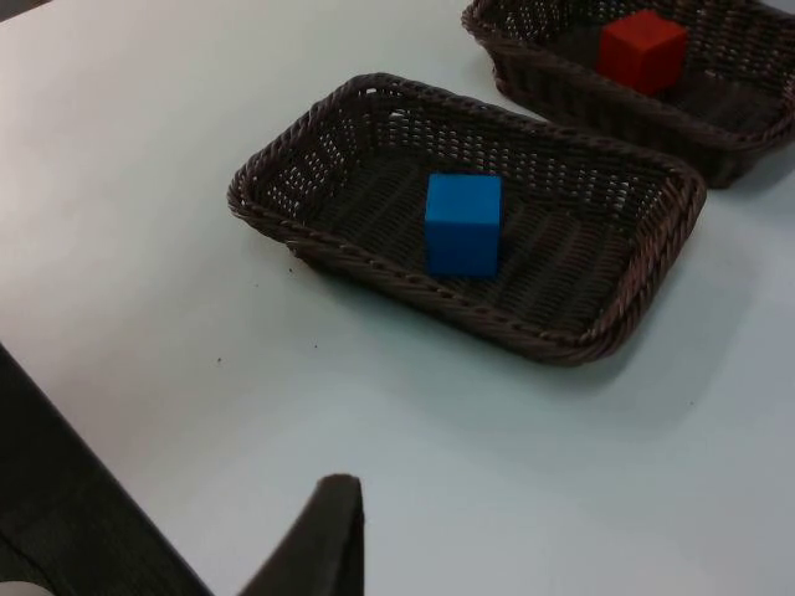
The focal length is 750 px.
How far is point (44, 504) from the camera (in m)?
0.442
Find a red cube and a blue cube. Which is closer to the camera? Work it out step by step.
Red cube: at (642, 51), depth ≈ 60.4 cm
Blue cube: at (461, 225), depth ≈ 49.1 cm
Comparison: 49.1 < 60.4
Closer to the camera: blue cube
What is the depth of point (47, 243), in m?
0.594
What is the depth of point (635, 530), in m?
0.410
